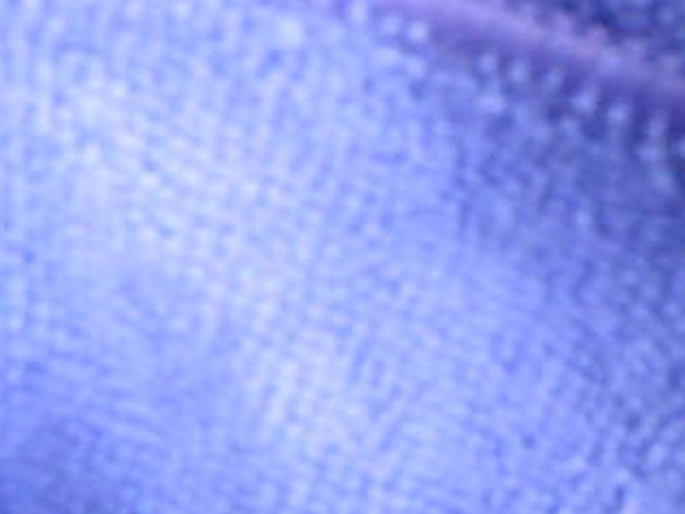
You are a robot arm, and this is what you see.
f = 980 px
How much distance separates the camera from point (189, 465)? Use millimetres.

The depth is 95 millimetres.

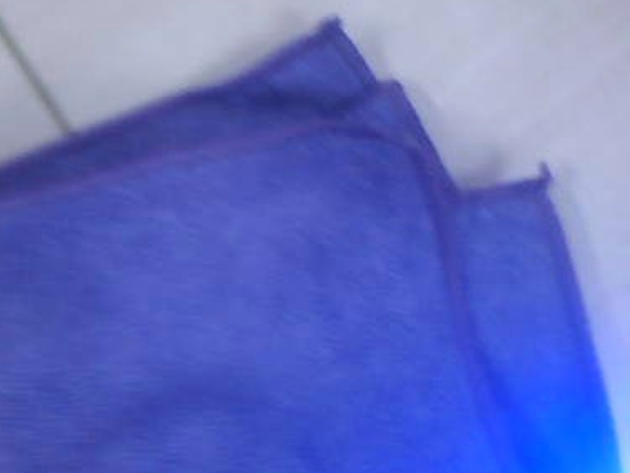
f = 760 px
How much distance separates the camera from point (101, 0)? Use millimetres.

The depth is 218 millimetres.

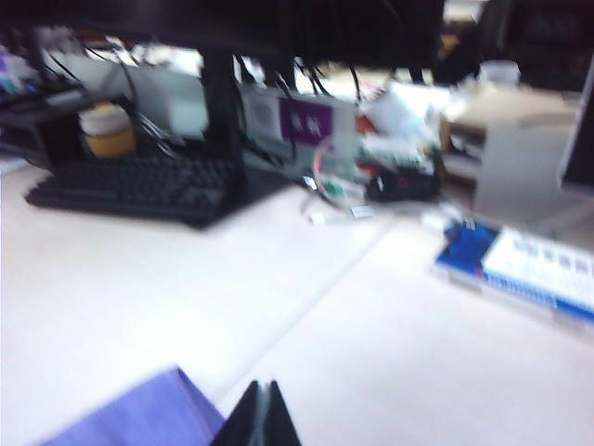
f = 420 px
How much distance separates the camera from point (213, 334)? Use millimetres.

The depth is 467 millimetres.

